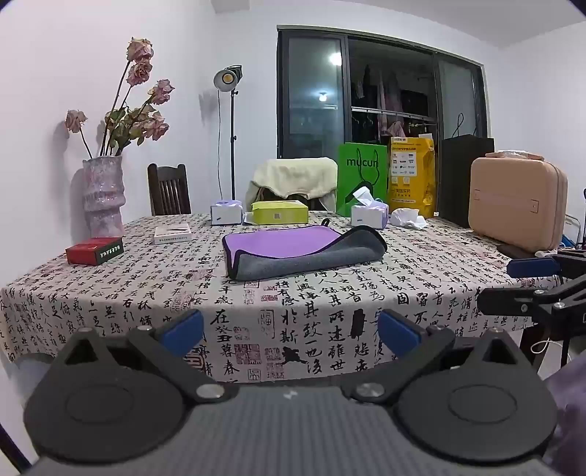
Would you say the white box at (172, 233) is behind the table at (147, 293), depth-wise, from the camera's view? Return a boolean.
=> True
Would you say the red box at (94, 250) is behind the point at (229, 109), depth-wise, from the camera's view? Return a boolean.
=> False
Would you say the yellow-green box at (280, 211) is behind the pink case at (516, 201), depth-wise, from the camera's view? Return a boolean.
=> True
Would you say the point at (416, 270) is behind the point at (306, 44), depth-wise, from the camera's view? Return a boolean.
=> False
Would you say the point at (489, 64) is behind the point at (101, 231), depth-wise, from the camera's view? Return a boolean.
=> True
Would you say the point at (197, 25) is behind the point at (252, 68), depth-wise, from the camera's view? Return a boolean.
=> False
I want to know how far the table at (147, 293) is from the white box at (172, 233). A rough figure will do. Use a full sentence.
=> A string stretched from the table at (147, 293) to the white box at (172, 233) would measure 306 millimeters.
